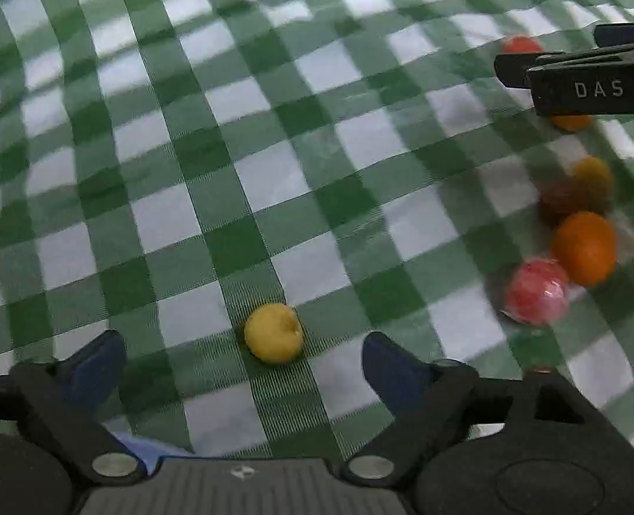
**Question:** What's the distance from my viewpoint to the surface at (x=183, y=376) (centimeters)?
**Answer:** Looks like 18.8cm.

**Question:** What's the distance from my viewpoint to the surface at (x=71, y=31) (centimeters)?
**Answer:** Looks like 26.6cm.

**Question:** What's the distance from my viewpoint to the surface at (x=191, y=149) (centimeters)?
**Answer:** Looks like 23.1cm.

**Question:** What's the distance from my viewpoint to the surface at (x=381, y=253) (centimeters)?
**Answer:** Looks like 21.2cm.

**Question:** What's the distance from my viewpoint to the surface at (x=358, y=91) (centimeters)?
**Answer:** Looks like 24.4cm.

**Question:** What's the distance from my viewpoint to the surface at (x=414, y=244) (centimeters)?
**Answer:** Looks like 21.3cm.

